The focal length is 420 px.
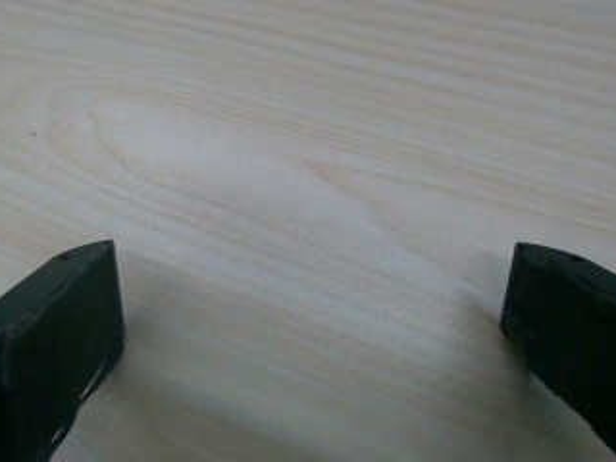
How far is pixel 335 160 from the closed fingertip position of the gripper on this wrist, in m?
0.029

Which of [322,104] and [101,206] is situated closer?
[101,206]

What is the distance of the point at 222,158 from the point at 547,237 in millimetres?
90

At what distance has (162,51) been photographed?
139mm

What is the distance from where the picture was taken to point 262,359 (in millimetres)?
94

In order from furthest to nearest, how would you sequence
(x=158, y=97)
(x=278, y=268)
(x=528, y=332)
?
(x=158, y=97)
(x=278, y=268)
(x=528, y=332)

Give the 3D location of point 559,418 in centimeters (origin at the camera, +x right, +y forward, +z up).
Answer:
(5.4, 9.4, -4.0)

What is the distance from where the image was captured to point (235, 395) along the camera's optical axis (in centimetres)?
9.0

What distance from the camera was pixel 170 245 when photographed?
106 millimetres

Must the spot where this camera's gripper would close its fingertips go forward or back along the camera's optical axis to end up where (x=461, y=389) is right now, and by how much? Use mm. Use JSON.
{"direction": "back", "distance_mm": 18}

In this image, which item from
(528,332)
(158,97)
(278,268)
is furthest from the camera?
(158,97)

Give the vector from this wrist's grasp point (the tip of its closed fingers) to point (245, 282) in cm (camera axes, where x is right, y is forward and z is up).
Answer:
(-1.5, -1.0, -0.6)

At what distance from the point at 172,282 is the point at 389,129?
0.077m

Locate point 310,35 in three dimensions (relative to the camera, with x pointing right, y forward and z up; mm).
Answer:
(1, 146, 68)

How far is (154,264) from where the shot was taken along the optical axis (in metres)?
0.103

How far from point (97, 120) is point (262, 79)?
0.175 ft

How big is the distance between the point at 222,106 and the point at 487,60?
90mm

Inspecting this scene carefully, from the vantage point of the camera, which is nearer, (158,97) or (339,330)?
(339,330)

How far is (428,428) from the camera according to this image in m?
0.090

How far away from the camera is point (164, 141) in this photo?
121mm

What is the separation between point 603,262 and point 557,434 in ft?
0.151

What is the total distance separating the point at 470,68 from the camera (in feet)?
0.468

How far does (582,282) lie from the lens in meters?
0.072

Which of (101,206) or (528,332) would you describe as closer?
(528,332)

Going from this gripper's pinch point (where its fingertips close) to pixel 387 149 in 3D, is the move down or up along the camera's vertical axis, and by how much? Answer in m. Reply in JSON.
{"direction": "up", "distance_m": 0.030}

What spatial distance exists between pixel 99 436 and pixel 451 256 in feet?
0.301

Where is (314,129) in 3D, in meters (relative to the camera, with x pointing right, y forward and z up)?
(0.002, 0.126, 0.030)
